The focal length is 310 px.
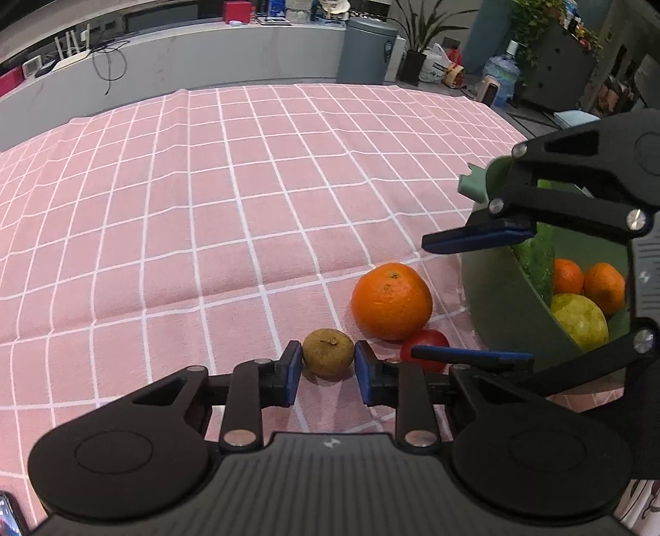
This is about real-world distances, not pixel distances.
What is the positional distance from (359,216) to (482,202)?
0.350 feet

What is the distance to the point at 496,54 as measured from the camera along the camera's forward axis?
5.891ft

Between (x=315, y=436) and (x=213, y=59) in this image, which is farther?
(x=213, y=59)

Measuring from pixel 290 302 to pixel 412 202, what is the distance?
149 mm

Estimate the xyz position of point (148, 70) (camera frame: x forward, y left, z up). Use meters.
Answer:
(0.979, 0.853, 0.947)

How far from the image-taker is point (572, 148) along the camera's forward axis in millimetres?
88

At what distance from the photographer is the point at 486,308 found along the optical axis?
164 millimetres

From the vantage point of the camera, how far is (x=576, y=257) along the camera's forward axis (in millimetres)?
232

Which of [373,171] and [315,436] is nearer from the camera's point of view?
[315,436]

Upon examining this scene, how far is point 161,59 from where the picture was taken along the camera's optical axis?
970 mm

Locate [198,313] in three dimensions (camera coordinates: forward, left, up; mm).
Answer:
(172, 82, -22)

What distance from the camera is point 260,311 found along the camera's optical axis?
0.594 ft

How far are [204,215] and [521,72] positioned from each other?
2.757m

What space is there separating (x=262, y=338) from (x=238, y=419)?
0.337 feet

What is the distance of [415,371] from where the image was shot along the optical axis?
0.341 ft

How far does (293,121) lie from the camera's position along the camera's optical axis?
0.316m

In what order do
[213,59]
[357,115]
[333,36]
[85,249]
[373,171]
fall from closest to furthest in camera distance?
[85,249] < [373,171] < [357,115] < [213,59] < [333,36]

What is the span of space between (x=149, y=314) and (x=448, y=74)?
7.668ft

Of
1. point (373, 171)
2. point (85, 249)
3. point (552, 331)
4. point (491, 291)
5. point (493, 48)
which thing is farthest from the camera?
point (493, 48)

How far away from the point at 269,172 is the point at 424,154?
0.595 ft

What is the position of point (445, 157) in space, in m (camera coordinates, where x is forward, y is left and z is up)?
(0.332, -0.133, 0.142)

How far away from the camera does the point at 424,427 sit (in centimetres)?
6.5
